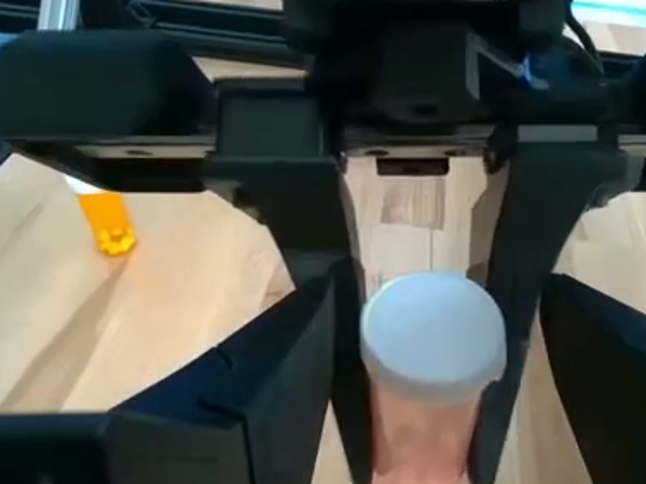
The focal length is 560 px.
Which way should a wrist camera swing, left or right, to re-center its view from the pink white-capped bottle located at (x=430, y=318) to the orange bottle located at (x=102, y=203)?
Left.

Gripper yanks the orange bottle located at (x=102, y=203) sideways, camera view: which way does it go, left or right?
Right.

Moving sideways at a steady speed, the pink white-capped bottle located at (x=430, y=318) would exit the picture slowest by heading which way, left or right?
Left.

